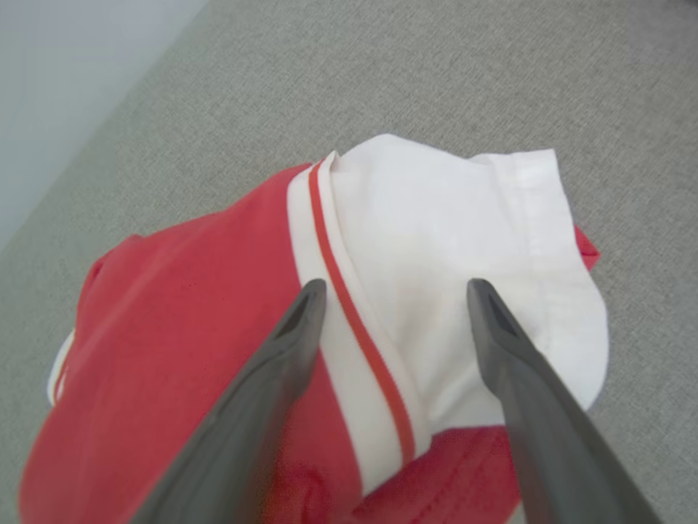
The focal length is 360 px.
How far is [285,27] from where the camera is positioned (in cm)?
23.2

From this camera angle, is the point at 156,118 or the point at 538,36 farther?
the point at 156,118

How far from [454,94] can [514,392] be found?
161 mm

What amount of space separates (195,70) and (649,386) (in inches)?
12.60

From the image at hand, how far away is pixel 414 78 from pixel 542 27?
0.239 feet

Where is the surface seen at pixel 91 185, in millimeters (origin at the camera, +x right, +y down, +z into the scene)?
(-176, -53, 260)

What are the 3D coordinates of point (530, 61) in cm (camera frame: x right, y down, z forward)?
(9.3, -10.4, 17.0)

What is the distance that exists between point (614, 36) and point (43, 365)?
37.1cm

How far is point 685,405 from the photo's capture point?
13.3cm

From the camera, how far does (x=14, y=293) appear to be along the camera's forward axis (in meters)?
0.262

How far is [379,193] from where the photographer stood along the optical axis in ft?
0.416

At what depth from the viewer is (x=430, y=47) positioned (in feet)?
0.623

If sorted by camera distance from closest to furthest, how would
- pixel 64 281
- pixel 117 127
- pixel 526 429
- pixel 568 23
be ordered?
pixel 526 429, pixel 568 23, pixel 64 281, pixel 117 127

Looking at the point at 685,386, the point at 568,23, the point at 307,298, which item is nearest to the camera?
the point at 307,298

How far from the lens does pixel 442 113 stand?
0.586 ft

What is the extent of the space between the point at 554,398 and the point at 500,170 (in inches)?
3.54

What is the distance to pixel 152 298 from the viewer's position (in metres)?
0.123

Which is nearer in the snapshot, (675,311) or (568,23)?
(675,311)

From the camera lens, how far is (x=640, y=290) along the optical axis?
0.141 meters

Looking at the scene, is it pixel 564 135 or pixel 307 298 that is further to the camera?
pixel 564 135

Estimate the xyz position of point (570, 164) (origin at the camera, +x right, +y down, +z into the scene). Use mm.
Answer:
(104, -46, 155)

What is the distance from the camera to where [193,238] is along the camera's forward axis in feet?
0.427

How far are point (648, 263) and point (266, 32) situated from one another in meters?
0.260
